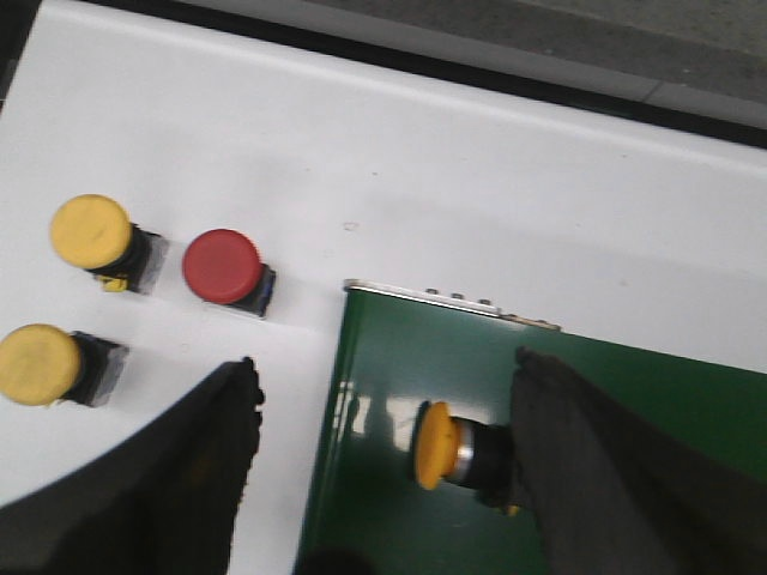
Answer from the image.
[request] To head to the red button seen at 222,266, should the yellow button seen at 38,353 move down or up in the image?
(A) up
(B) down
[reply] (A)
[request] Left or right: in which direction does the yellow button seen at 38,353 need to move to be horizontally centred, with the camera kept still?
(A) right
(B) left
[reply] (A)
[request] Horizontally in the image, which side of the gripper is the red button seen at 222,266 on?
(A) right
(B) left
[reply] (B)
